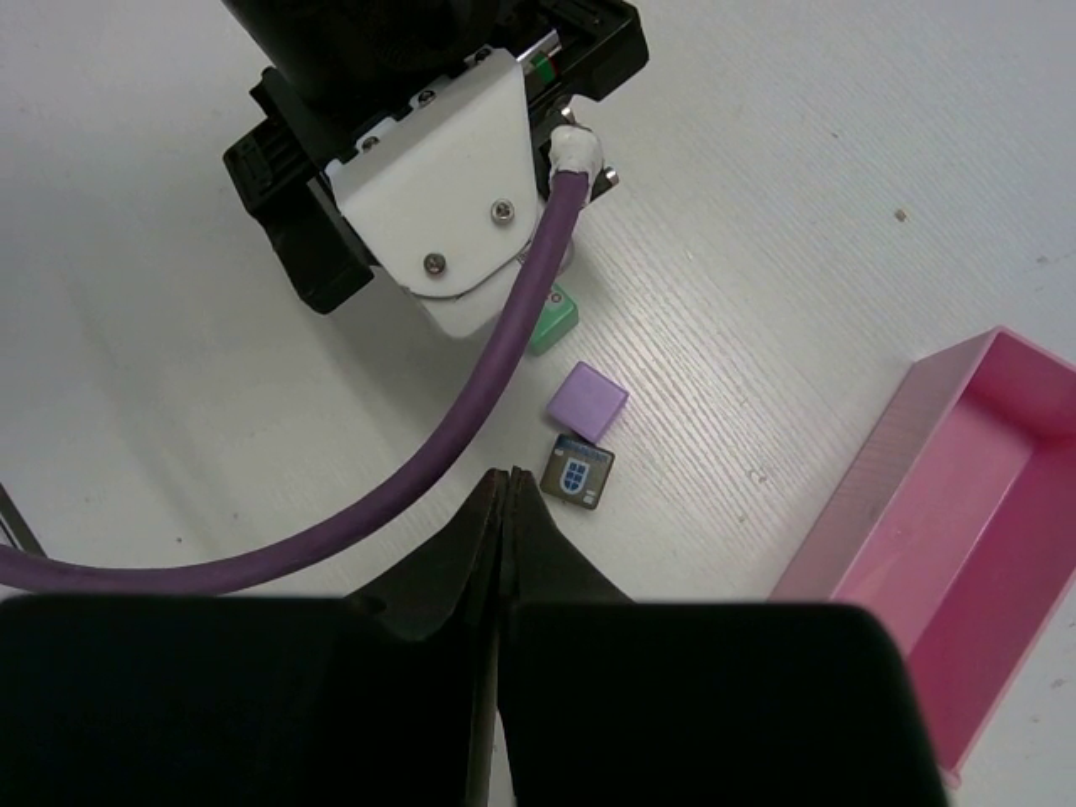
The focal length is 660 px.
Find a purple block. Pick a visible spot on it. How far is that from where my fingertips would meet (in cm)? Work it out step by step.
Where the fingertips would meet: at (510, 486), depth ≈ 14.9 cm
Purple block: at (589, 402), depth ≈ 31.9 cm
Ahead = object depth - fingertip depth = 31.9 - 14.9 = 17.0 cm
Right of the fingertips ≈ 3.1 cm
Down from the fingertips ≈ -2.2 cm
Distance = √(ahead² + right² + down²) = √(17.0² + 3.1² + (-2.2)²) = 17.4 cm
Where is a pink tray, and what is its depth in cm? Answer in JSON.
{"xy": [947, 528], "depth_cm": 32.2}
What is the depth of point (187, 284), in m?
0.376
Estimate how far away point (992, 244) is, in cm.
33.8
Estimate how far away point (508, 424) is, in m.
0.351
